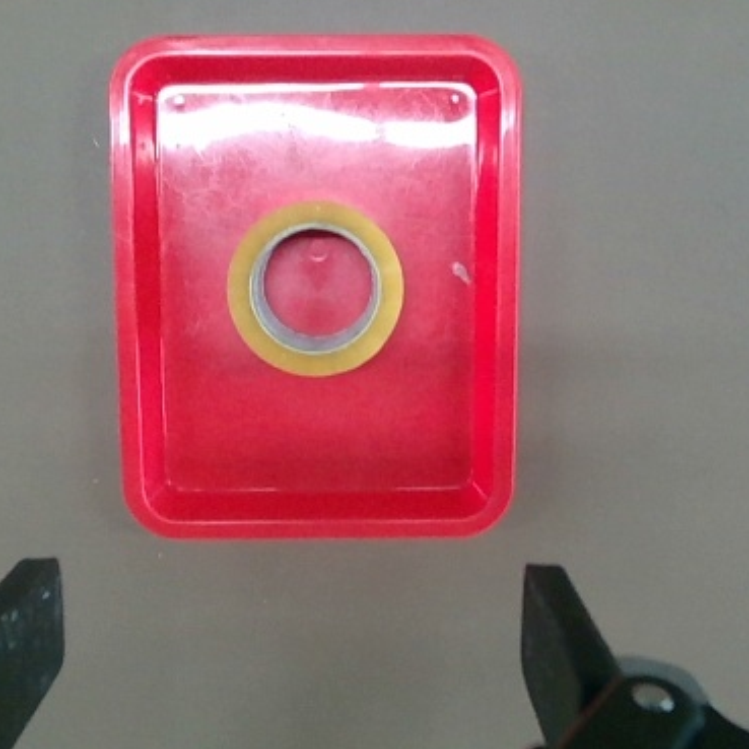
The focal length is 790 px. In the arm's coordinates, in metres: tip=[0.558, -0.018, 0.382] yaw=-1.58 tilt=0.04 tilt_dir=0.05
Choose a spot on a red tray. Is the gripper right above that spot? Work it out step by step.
Red tray: at (317, 187)
Spot straight below the gripper: (332, 352)
Gap right in the image ~ -0.009 m
Gap up in the image ~ 0.107 m
Image right, in the arm's axes = (cos(yaw), sin(yaw)) = (cos(-1.58), sin(-1.58)) = (-0.009, -1.000)
Image up, in the arm's axes = (-sin(yaw), cos(yaw)) = (1.000, -0.009)
Move = gap right * image right + gap up * image up = -0.009 * (-0.009, -1.000) + 0.107 * (1.000, -0.009) = (0.107, 0.008) m
Target = tip + move = (0.558, -0.018) + (0.107, 0.008) = (0.665, -0.010) m
Distance to move = sqrt(0.107**2 + 0.008**2) = 0.107 m
Lined up (within 0.02 m)? 0.107 >= 0.02, so no
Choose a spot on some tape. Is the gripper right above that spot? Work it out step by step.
Tape: at (291, 350)
Spot straight below the gripper: (332, 352)
Gap right in the image ~ -0.026 m
Gap up in the image ~ 0.002 m
Image right, in the arm's axes = (cos(yaw), sin(yaw)) = (cos(-1.58), sin(-1.58)) = (-0.009, -1.000)
Image up, in the arm's axes = (-sin(yaw), cos(yaw)) = (1.000, -0.009)
Move = gap right * image right + gap up * image up = -0.026 * (-0.009, -1.000) + 0.002 * (1.000, -0.009) = (0.002, 0.026) m
Target = tip + move = (0.558, -0.018) + (0.002, 0.026) = (0.560, 0.008) m
Distance to move = sqrt(0.002**2 + 0.026**2) = 0.026 m
Lined up (within 0.02 m)? 0.026 >= 0.02, so no
